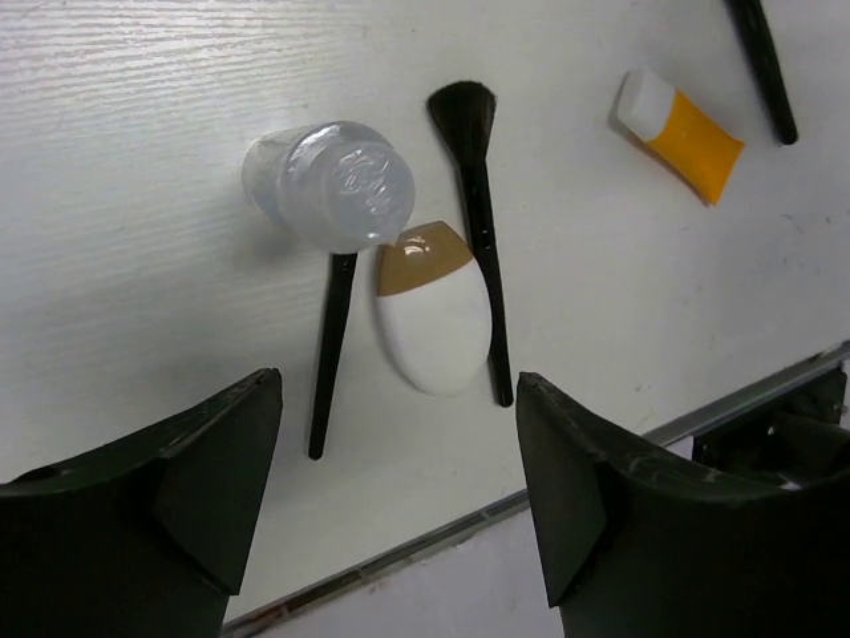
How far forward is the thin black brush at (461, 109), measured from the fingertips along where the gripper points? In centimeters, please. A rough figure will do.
Looks like 16 centimeters.
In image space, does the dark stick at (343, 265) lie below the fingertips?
No.
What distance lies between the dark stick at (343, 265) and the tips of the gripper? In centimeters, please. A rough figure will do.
Close to 12 centimeters.
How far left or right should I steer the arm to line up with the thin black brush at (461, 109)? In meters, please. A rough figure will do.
It comes to 0.03 meters right.
